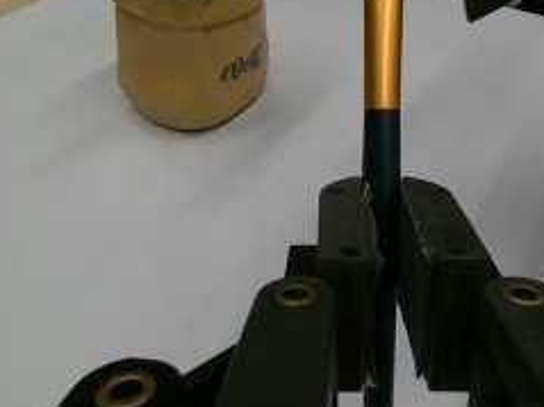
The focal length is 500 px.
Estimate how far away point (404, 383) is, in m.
0.185
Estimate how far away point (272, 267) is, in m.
0.215
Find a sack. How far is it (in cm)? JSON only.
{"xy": [192, 42], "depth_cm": 23.4}
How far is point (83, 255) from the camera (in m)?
0.208
